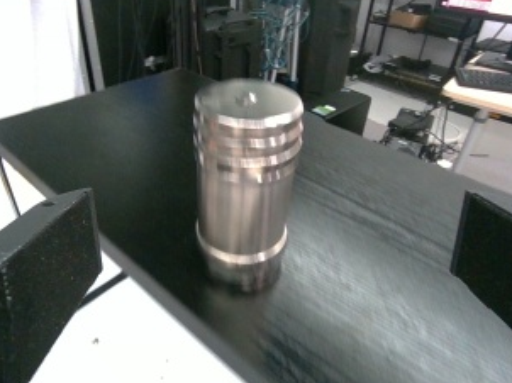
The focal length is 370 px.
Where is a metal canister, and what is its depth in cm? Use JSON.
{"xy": [250, 109], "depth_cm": 12.9}
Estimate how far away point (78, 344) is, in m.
0.363
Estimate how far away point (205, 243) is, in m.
0.160
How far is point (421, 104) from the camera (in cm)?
266.5
